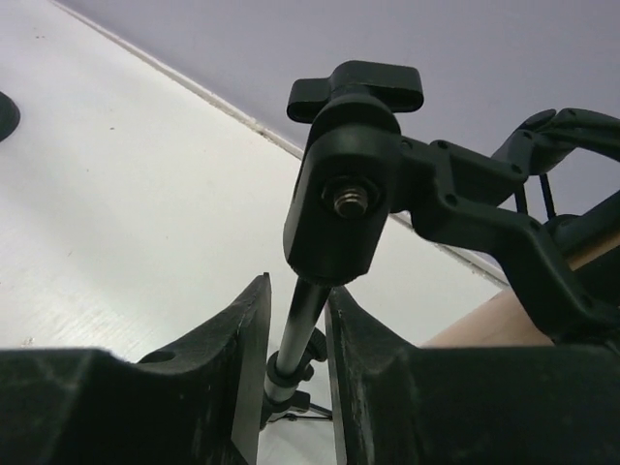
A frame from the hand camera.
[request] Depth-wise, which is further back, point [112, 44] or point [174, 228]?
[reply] Point [112, 44].
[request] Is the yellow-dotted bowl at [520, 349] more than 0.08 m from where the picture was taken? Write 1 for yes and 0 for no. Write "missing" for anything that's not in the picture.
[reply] missing
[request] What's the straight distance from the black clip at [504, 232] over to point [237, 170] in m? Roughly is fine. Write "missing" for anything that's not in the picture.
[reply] About 0.39 m.
